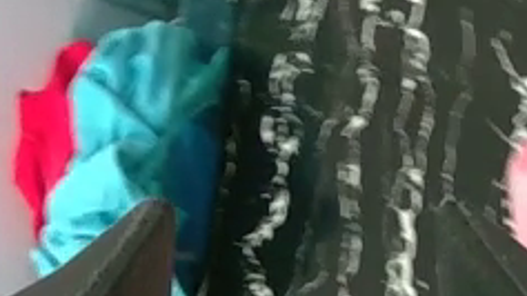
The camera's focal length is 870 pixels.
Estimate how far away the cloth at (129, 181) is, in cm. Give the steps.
Real size ≈ 12.5 cm
Opposite edges: (66, 176), (212, 189)
Size in the image = √((212 − 66)² + (189 − 176)²) = 147 px
Depth = focal length × real size ÷ size in the image = 870 × 12.5 ÷ 147 = 74.0 cm
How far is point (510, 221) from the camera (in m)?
0.522
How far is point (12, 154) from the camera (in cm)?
88.5
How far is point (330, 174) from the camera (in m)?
0.667
